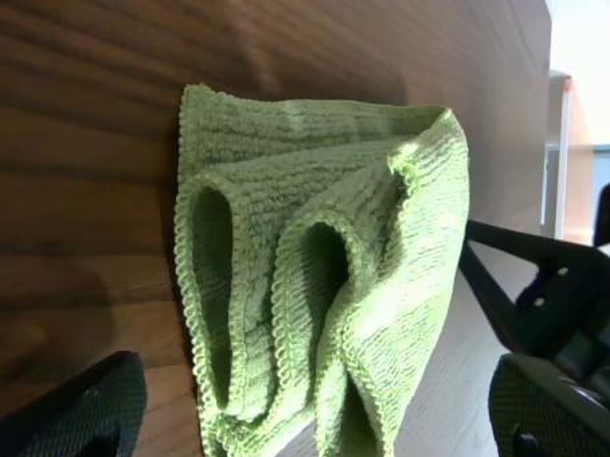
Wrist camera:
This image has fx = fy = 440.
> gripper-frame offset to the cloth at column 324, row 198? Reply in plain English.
That's 0.004 meters right, 0.028 meters up and 0.032 meters forward.
